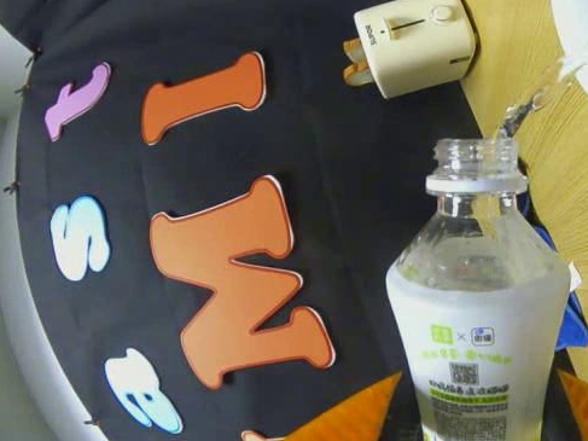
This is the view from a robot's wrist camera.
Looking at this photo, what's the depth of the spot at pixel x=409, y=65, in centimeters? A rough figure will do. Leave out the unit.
46
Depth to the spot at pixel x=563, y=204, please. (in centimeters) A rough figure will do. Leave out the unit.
32
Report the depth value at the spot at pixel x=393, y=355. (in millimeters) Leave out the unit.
553
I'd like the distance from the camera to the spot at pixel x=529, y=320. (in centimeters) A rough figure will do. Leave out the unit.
8
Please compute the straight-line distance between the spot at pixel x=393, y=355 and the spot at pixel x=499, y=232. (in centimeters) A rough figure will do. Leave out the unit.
52
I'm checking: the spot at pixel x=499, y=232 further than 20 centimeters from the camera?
No.
